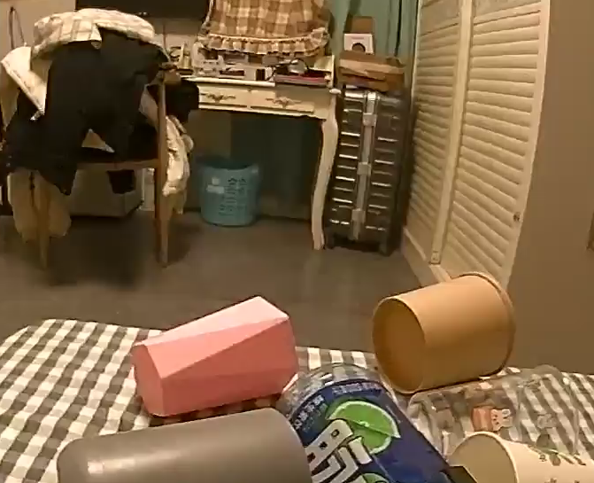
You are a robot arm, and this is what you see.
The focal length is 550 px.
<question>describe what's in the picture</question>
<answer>Several cups and bottles lie on a black-and-white checked cloth, with a clothes-covered chair, a desk, a suitcase and louvered doors in the room behind.</answer>
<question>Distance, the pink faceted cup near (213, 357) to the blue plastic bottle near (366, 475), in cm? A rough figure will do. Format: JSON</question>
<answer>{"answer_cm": 14}</answer>
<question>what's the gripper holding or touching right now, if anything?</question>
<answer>nothing that I can see</answer>
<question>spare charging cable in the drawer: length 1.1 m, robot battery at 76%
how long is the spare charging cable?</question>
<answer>1.1 m</answer>
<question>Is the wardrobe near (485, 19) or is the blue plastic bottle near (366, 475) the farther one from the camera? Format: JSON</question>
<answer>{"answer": "wardrobe"}</answer>
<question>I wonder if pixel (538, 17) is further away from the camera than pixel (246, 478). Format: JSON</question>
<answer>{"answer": true}</answer>
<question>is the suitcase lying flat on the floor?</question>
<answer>No, it's standing upright.</answer>
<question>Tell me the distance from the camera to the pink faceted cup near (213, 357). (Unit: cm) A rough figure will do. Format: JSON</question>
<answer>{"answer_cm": 32}</answer>
